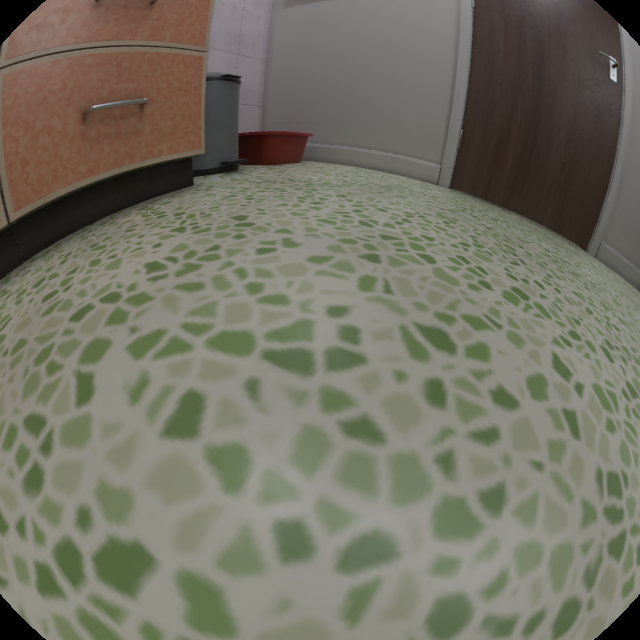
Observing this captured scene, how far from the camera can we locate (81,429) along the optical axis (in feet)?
0.263

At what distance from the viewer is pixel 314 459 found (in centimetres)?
9.3

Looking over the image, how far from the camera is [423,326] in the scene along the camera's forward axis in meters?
0.166

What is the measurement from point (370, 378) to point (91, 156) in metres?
0.540

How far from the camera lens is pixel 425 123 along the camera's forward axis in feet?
2.692

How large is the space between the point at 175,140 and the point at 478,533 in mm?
684

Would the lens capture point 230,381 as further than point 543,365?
No

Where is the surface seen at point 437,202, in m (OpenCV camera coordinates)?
(0.309, -0.309, 0.570)

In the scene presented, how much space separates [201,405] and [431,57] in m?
1.394

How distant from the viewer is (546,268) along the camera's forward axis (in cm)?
32.3

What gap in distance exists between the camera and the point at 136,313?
152mm

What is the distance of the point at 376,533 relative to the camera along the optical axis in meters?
0.069

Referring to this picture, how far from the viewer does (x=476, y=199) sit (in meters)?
0.872

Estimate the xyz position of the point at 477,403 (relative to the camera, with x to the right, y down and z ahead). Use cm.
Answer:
(8.8, 4.6, 11.7)

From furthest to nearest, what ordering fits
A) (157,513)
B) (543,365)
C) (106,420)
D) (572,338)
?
(572,338) → (543,365) → (106,420) → (157,513)

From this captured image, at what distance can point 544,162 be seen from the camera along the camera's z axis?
0.638 meters

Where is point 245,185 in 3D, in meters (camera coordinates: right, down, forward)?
(-0.173, -0.313, 0.517)

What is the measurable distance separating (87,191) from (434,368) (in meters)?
0.617

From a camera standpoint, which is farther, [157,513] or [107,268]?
[107,268]

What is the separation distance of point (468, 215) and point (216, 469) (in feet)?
2.203

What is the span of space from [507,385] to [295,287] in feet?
0.541

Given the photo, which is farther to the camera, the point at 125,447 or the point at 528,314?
the point at 528,314

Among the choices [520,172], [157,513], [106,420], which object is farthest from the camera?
[520,172]
